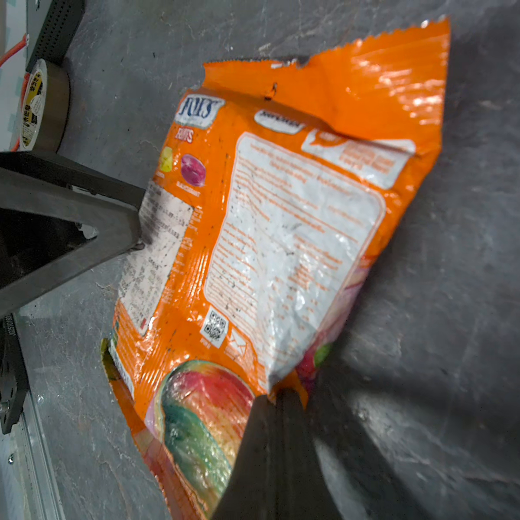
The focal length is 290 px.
If the robot picked up the orange bag at x=300, y=154, it would carry it to the tape roll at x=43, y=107 by moving it to the left in the frame.
With the tape roll as reference, camera depth of the orange bag at x=300, y=154: closer.
